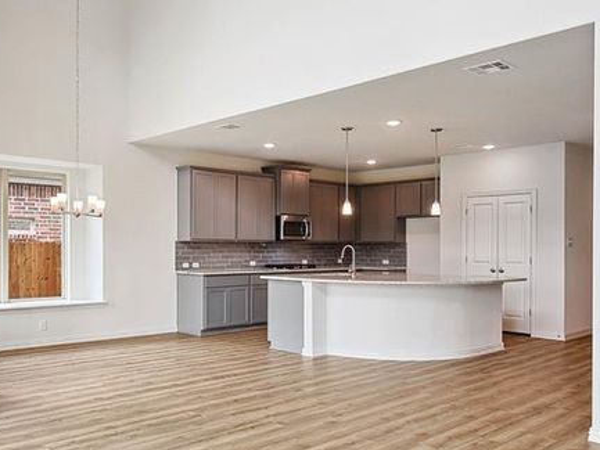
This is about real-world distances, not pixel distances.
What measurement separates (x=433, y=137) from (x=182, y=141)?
10.6 ft

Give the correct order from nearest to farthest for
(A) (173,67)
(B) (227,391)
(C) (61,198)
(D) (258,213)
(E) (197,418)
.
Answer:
(E) (197,418) → (B) (227,391) → (C) (61,198) → (A) (173,67) → (D) (258,213)

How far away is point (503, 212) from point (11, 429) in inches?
289

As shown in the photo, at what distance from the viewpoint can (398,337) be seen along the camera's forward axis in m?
6.91

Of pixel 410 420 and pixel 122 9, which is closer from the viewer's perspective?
pixel 410 420

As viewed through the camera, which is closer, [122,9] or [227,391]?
[227,391]

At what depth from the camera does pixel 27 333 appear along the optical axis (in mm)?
7189

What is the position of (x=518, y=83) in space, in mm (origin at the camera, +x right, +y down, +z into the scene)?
(1872, -1235, 6020)

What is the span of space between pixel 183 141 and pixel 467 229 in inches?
170

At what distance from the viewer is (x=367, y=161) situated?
1051cm

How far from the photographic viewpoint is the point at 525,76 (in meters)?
5.80

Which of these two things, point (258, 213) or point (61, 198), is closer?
point (61, 198)

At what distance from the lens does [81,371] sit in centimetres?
586

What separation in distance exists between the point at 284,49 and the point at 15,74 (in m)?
3.25

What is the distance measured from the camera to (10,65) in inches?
277

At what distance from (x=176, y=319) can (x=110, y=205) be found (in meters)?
1.94

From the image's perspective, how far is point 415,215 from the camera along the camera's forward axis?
1082 centimetres

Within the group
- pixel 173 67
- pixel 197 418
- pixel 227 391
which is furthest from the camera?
pixel 173 67

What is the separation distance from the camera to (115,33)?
27.2 ft

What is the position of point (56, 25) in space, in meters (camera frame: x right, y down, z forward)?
(-3.04, -2.49, 7.55)

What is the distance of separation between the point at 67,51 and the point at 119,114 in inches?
41.4

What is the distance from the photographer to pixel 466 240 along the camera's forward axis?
9721 mm

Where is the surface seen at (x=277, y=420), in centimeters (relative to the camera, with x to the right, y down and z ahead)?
(-17, 138, 443)
